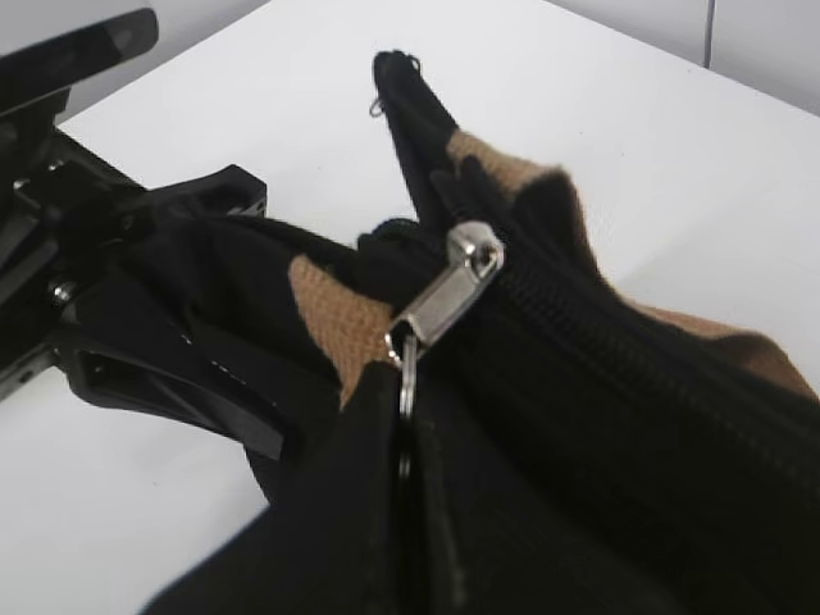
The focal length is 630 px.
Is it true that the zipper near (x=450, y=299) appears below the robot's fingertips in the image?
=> no
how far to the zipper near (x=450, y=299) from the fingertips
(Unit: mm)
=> 30
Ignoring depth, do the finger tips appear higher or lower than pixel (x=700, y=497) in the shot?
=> higher
